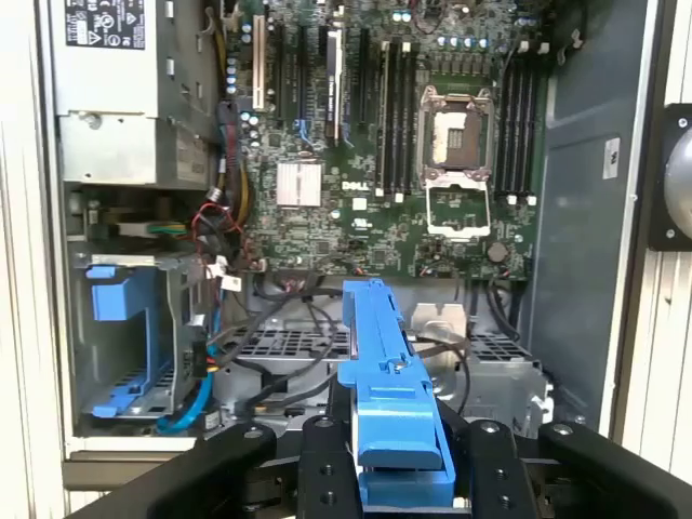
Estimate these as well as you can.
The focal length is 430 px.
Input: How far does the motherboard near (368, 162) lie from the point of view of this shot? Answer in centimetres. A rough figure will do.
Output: 44
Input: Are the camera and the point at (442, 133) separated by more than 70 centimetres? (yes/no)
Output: No
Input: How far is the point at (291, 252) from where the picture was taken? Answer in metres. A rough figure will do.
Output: 0.45
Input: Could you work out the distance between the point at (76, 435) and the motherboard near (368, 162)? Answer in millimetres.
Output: 343
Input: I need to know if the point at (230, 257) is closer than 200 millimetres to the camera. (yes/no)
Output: No
